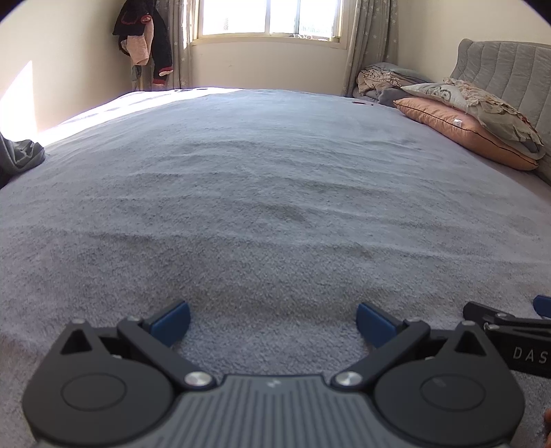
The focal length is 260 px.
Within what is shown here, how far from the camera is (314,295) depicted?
15.4 cm

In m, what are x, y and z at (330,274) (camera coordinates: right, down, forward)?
(0.038, 0.022, 0.169)

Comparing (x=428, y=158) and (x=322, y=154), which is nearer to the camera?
(x=322, y=154)

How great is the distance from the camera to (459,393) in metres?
0.046

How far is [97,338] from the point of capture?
0.069 metres

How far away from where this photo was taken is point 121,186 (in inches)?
10.05

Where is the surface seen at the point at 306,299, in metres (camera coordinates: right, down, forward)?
(0.019, 0.035, 0.151)

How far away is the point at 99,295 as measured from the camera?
138mm

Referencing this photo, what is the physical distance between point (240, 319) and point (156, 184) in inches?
7.73

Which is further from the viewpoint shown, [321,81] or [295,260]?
[321,81]

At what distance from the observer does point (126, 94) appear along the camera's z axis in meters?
1.152

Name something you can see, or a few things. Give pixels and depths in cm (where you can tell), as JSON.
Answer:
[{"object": "dark grey garment", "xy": [20, 157]}, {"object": "grey padded headboard", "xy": [509, 69]}, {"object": "orange pillow", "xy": [461, 132], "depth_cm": 58.9}, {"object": "grey bedspread", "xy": [269, 192], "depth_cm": 25.4}]

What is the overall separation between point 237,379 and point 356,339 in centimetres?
8.8

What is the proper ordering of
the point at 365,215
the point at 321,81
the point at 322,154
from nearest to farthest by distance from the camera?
the point at 365,215, the point at 322,154, the point at 321,81

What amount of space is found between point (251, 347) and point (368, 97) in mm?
2162

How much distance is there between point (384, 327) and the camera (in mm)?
105

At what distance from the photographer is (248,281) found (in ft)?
0.528

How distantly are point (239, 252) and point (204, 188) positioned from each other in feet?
0.346
